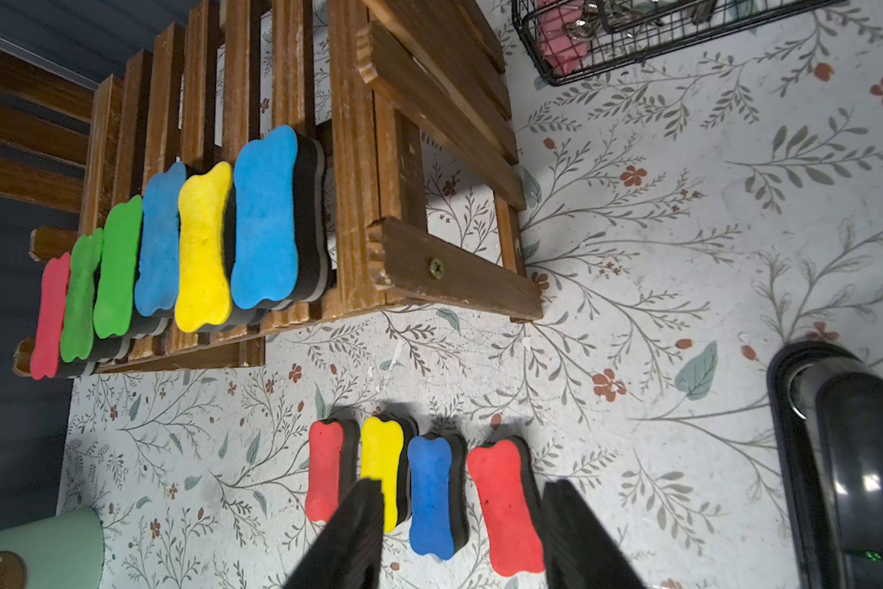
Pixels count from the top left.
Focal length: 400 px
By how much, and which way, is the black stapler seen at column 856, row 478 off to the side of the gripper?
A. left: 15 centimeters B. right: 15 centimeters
B. right: 15 centimeters
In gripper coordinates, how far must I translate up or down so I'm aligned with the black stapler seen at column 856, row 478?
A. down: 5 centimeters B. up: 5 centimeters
A. down: 5 centimeters
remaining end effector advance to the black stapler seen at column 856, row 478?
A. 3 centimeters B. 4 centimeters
B. 4 centimeters
